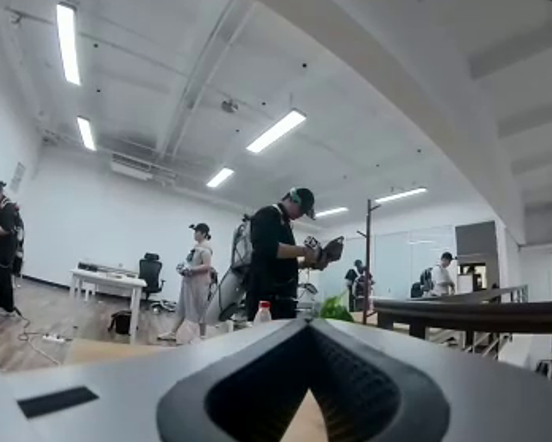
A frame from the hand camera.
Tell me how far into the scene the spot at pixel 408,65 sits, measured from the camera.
0.96 m
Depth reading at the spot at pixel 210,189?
6.24 m
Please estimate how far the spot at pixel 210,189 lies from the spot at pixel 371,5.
5.81 m
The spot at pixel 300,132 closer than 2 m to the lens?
no
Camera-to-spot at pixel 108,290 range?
4.82 m
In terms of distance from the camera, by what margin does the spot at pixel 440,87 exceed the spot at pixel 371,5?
0.35 m
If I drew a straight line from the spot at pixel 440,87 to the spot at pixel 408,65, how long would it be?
0.47 m
